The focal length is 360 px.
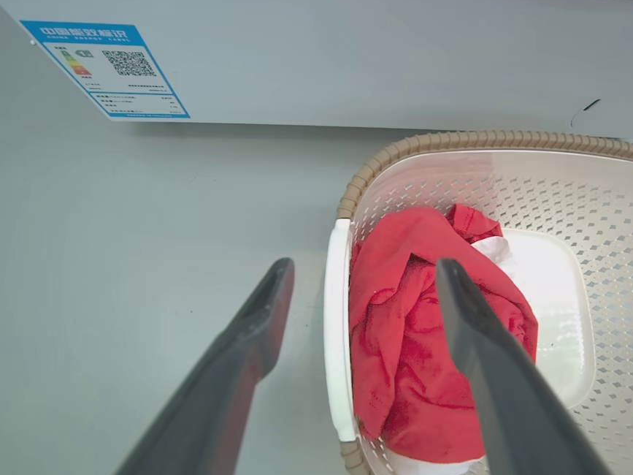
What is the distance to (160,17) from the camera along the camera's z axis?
0.770 ft

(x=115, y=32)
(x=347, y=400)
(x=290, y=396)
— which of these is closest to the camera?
(x=347, y=400)

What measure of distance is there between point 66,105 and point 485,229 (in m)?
0.423

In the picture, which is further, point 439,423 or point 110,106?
point 110,106

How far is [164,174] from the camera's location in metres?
0.371

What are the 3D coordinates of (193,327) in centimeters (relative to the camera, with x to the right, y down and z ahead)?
(-10.8, 8.1, 33.0)

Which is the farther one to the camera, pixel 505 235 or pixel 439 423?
pixel 505 235

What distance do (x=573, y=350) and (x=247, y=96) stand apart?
38.6 cm

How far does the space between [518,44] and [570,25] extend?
3.4cm

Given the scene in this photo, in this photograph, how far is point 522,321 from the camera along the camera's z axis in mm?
232

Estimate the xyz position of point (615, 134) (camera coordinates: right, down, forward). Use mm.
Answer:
(324, -114, 349)

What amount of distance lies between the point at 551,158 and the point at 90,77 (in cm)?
34.3

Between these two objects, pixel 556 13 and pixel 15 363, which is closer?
pixel 556 13

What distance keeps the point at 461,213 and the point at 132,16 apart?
0.267 meters

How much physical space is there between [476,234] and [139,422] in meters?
0.324

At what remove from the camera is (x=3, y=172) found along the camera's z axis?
363mm

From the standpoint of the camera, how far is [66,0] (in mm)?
224

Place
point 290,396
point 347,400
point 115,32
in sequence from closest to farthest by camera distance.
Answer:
point 347,400 → point 115,32 → point 290,396

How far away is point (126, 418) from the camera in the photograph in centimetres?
30.6

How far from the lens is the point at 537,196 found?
0.919 feet

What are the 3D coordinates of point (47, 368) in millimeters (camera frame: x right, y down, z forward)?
(-226, 111, 316)

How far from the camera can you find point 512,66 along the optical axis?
26.2cm

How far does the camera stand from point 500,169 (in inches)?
9.66
